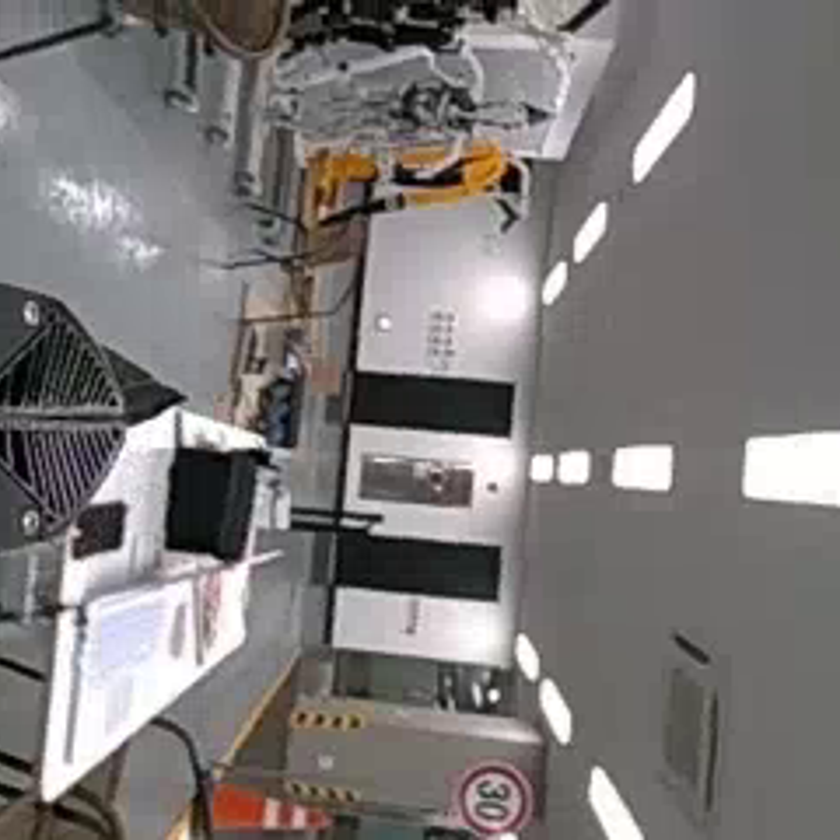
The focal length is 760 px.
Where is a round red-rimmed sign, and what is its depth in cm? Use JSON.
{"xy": [491, 796], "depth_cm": 472.3}
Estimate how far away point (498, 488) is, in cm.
839.5
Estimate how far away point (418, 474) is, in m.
8.410
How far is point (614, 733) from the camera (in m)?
5.154
